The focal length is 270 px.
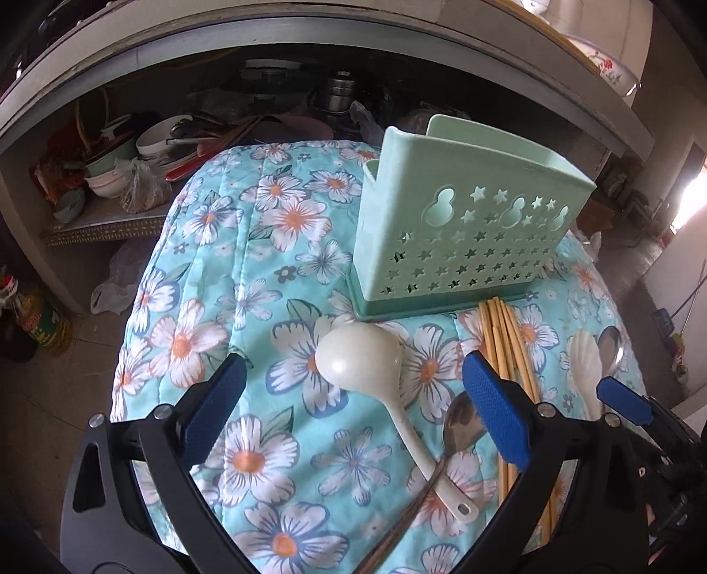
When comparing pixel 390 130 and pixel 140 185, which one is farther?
pixel 140 185

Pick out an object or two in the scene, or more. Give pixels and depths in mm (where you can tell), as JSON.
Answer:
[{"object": "small metal spoon", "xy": [460, 424], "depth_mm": 163}, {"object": "mint green utensil holder", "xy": [464, 230], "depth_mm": 161}, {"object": "floral cloth", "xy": [248, 309], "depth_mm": 186}, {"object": "low shelf", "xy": [103, 213]}, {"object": "oil bottle", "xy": [40, 322]}, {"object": "white ladle", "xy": [358, 358], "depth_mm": 170}]

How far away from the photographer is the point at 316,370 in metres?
0.175

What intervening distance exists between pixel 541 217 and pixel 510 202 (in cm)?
4.4

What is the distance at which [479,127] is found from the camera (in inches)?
6.49

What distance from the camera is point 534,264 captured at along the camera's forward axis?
21.6 centimetres

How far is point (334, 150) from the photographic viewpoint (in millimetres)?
334

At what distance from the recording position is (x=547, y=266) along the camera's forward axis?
0.271 metres

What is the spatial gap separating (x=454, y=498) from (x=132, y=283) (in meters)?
0.958

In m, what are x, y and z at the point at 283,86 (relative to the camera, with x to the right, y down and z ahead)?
(-0.185, -0.503, 0.551)

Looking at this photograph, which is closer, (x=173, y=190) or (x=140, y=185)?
(x=140, y=185)

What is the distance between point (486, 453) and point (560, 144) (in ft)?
1.922

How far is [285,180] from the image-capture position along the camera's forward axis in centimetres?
28.8

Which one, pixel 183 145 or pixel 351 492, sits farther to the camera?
pixel 183 145

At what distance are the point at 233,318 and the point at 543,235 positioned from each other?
252 mm

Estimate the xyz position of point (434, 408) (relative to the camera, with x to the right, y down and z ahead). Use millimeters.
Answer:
(55, 90, 170)

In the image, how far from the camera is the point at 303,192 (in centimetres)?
27.4

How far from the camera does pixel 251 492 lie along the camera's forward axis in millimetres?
115
